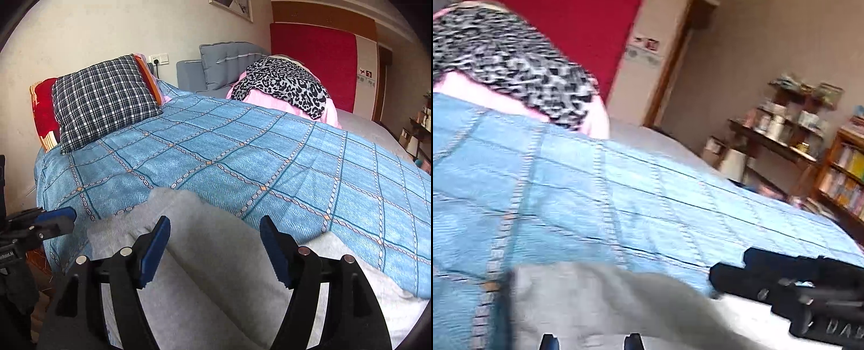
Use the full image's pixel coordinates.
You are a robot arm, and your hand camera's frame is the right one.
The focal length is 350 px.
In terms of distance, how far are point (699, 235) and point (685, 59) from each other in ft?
18.588

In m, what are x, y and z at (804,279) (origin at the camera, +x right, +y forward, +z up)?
(0.125, 0.251, -0.075)

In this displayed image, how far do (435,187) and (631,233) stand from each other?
0.258 m

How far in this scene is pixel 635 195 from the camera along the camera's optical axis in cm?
64.1

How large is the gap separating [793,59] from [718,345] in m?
4.007

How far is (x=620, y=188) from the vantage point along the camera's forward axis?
0.639 m

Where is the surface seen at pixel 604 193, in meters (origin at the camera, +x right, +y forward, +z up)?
(-0.073, 0.578, -0.030)

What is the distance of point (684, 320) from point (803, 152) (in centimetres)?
294.4

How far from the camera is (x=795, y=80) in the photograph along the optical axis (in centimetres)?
351.4

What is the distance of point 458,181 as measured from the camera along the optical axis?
1.263 feet

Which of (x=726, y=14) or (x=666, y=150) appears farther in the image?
(x=726, y=14)

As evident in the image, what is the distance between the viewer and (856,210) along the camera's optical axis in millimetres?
2412

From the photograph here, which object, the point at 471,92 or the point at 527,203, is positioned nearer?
the point at 527,203

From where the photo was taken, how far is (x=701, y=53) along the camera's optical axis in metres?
5.351

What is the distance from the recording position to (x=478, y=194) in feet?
1.234

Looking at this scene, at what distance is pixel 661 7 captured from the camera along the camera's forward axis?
3800 mm

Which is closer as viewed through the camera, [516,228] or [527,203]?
[516,228]

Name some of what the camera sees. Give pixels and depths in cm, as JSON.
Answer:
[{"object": "grey pants", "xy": [642, 311], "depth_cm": 24.9}]
